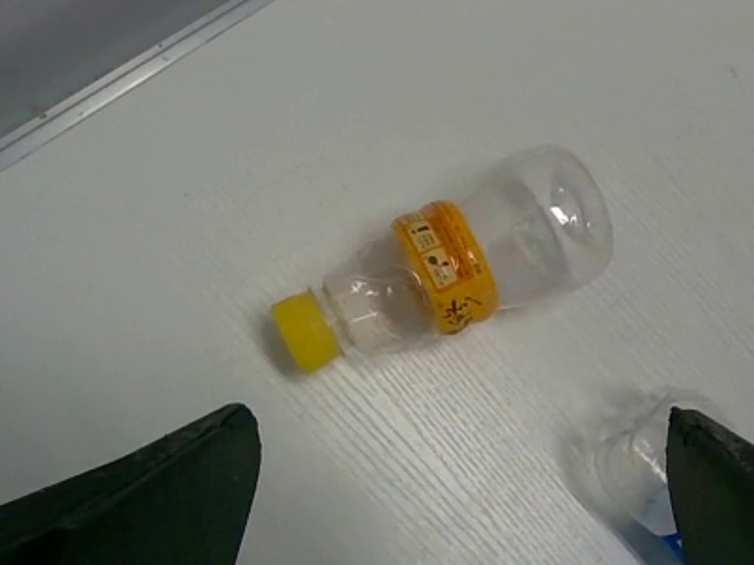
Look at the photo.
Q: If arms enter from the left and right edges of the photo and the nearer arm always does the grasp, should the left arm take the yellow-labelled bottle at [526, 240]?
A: no
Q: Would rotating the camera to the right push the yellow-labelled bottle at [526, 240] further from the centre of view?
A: no
